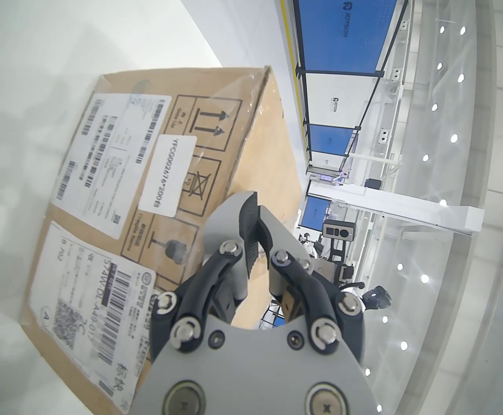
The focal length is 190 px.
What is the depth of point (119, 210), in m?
0.116
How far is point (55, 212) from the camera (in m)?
0.135
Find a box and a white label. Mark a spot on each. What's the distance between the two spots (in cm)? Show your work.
Box: pixel (163, 144), depth: about 11.7 cm
White label: pixel (102, 172), depth: about 12.7 cm
Gap across the image: about 5.2 cm
Depth gap = 12.7 - 11.7 = 1.0 cm
Straight-line distance = sqrt(gap across the image^2 + depth gap^2) = sqrt(5.2^2 + 1.0^2) = 5.3 cm
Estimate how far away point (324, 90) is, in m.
2.811
